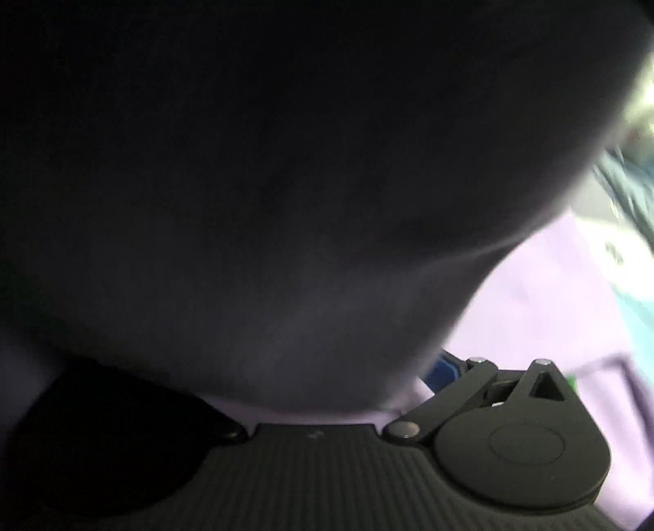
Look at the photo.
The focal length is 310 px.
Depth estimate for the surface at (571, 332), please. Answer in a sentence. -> In this image, the depth of the surface at (571, 332) is roughly 196 mm.
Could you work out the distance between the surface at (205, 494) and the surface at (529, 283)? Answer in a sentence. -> Taking depth into account, the surface at (205, 494) and the surface at (529, 283) are 278 mm apart.
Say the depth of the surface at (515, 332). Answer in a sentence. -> Looking through the camera, the surface at (515, 332) is about 199 mm away.
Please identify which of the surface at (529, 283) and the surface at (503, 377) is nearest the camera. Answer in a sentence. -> Of the surface at (529, 283) and the surface at (503, 377), the one in front from the camera's view is the surface at (503, 377).
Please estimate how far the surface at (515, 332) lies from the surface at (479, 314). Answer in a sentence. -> Measured in 3D, the distance from the surface at (515, 332) to the surface at (479, 314) is 35 mm.
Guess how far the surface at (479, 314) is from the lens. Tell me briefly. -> The surface at (479, 314) is at a depth of 209 mm.
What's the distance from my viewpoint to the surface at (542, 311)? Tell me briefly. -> The depth of the surface at (542, 311) is 209 mm.
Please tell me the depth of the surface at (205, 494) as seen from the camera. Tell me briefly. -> The surface at (205, 494) is at a depth of 40 mm.
